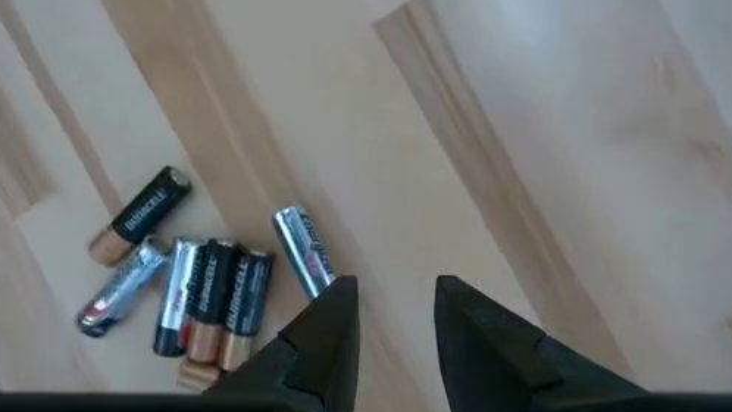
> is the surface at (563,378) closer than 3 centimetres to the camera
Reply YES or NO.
NO
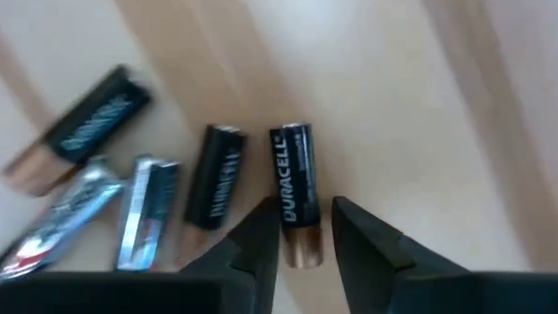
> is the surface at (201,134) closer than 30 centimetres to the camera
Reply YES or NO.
YES
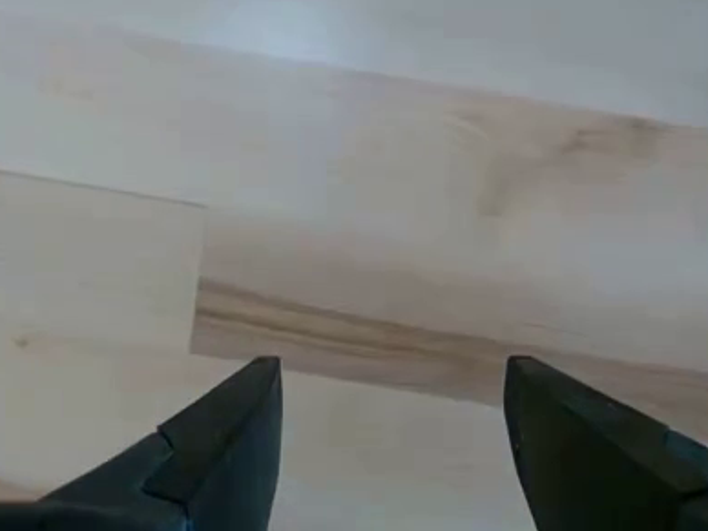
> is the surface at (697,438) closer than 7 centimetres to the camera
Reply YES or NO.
NO
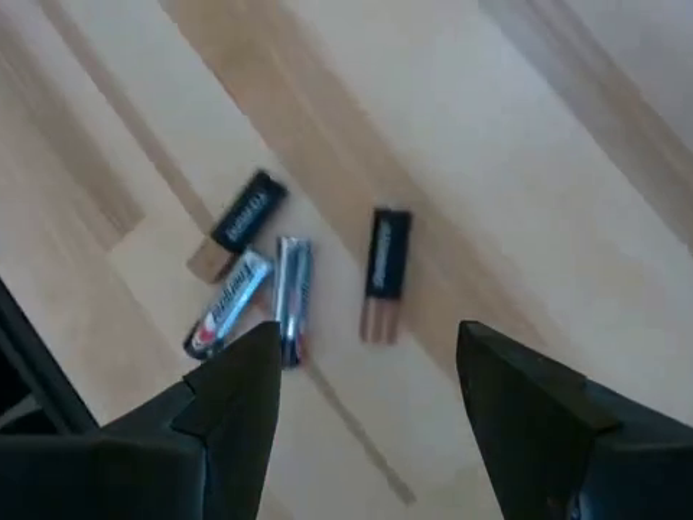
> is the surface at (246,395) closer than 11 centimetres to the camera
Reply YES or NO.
YES
